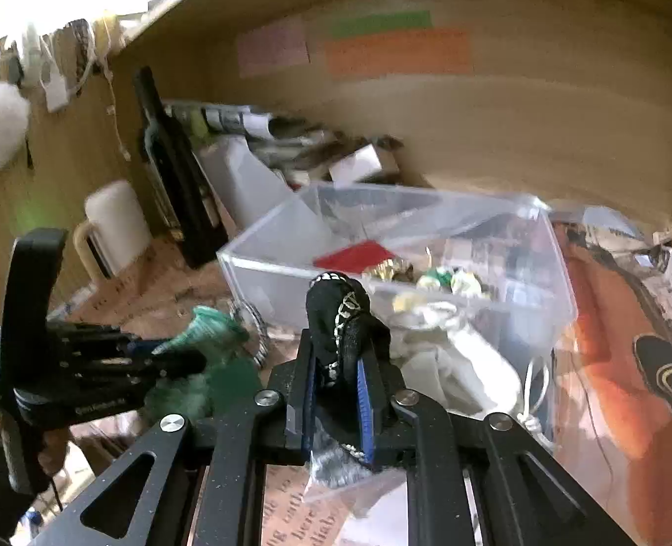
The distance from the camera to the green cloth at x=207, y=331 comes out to 8.4 inches.
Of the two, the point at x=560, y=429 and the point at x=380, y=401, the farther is the point at x=560, y=429.
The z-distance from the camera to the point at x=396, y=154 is 16.1 inches.
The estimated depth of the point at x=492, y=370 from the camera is 5.1 inches.
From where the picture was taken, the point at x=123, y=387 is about 5.4 inches away.
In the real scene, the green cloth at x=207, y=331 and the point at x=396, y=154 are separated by 13.5 inches, point to point.
